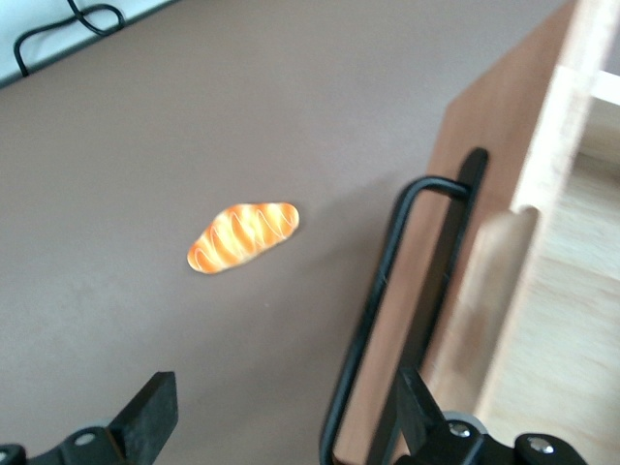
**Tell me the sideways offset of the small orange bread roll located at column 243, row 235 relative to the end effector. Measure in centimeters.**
Left 6.2 centimeters.

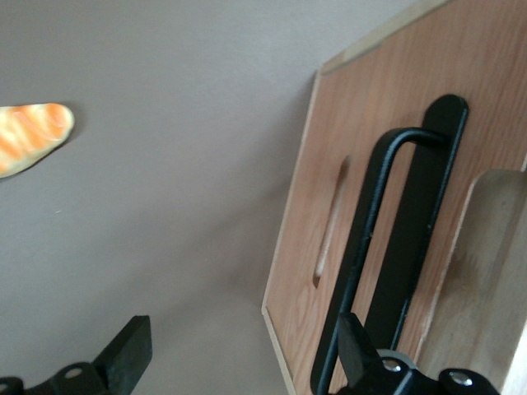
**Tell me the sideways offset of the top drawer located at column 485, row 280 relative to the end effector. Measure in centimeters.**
Right 10.6 centimeters.

